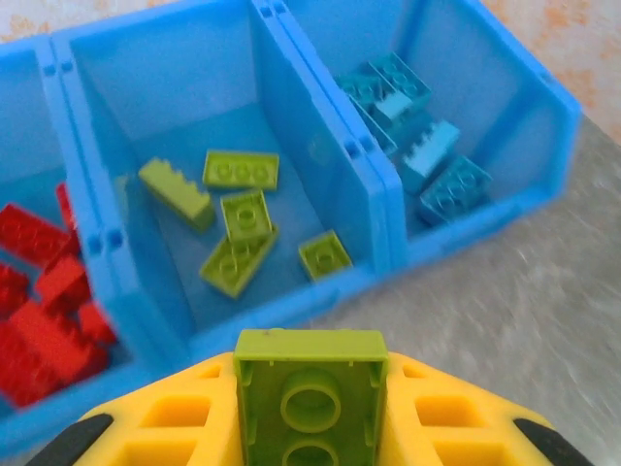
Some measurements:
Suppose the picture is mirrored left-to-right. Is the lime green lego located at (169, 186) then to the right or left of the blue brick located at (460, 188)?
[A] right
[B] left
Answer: [A] right
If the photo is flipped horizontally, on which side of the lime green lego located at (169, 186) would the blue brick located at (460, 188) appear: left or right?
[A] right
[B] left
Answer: [B] left
